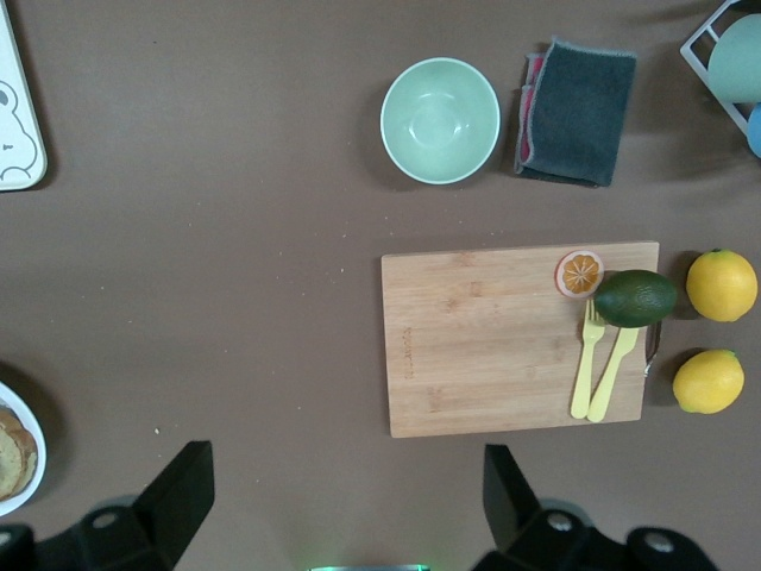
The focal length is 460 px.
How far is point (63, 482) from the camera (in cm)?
61.1
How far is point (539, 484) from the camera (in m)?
0.638
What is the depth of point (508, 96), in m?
0.505
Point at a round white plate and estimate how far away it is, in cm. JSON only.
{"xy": [8, 399], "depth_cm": 54.6}
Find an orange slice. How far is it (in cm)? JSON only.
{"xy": [579, 270], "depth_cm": 54.0}
